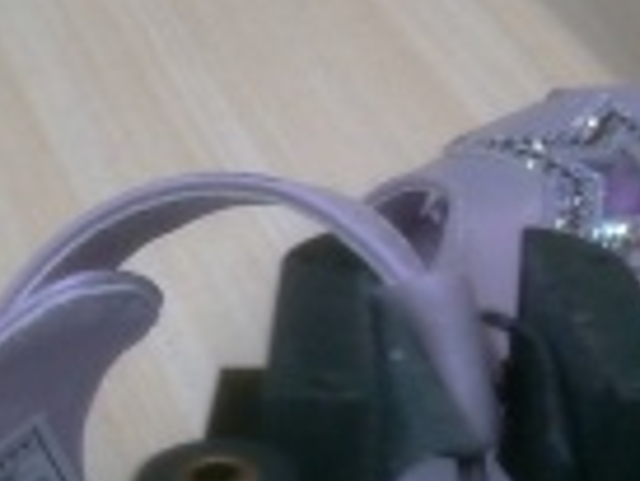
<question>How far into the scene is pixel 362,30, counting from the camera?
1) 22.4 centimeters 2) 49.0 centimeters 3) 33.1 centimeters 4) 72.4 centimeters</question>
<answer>1</answer>
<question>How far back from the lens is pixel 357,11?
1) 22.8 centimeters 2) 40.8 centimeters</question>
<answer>1</answer>
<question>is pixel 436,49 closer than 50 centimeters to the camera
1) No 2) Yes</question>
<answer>2</answer>
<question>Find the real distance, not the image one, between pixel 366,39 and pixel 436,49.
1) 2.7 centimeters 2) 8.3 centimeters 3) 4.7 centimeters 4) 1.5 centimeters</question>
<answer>4</answer>
